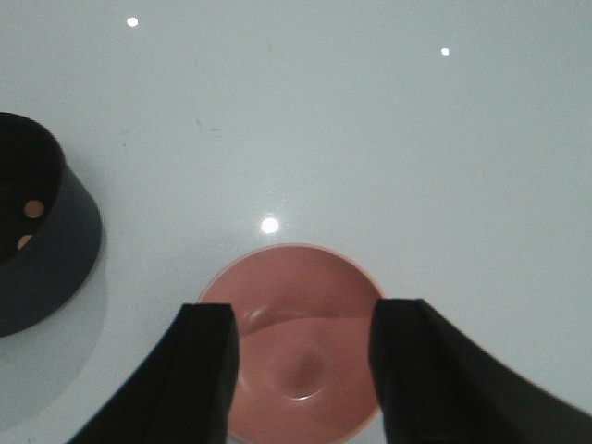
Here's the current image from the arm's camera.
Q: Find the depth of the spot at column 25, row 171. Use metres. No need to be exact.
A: 0.43
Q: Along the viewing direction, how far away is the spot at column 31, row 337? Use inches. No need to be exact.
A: 14
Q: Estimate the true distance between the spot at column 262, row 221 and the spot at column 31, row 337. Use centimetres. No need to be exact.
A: 21
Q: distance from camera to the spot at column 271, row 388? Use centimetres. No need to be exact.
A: 32
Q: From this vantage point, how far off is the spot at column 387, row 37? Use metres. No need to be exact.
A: 0.54
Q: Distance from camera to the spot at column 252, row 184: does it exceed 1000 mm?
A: No.
